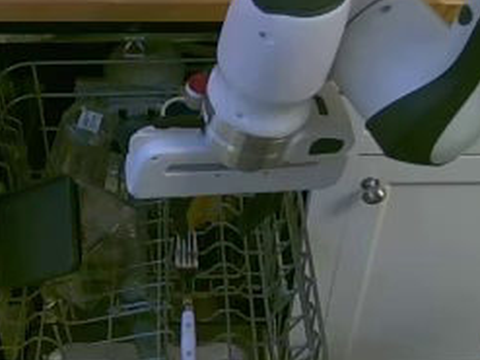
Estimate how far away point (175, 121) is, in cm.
64.4
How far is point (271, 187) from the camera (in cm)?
71.0
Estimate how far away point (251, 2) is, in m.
0.540
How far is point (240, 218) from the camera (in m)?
0.785
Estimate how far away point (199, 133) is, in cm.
66.0
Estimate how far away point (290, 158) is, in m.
0.639
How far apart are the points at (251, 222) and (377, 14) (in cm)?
27.8
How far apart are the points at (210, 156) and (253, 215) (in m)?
0.128
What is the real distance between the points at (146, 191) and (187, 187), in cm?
3.7
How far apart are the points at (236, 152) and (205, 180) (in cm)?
7.2
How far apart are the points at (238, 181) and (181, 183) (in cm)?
5.2
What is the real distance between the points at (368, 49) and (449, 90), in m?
0.069
